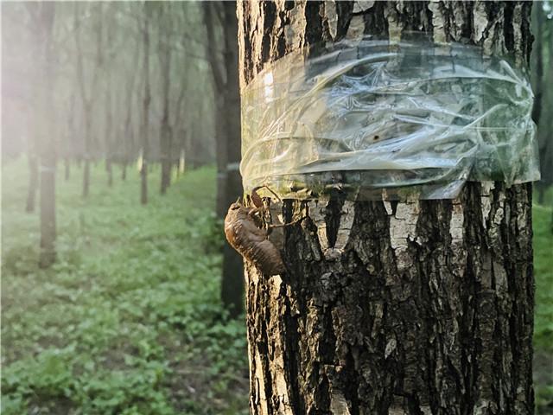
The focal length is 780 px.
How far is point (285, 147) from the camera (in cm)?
35.2
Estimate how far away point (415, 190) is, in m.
0.331
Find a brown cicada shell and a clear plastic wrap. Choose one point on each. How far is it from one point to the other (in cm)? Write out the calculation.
Brown cicada shell: at (251, 239), depth ≈ 35.8 cm
Clear plastic wrap: at (388, 123), depth ≈ 33.2 cm
Difference in the image plane ≈ 7.8 cm
Depth difference = 35.8 - 33.2 = 2.6 cm
Straight-line distance = √(difference in the image plane² + depth difference²) = √(7.8² + 2.6²) = 8.2 cm
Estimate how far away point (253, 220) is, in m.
0.370
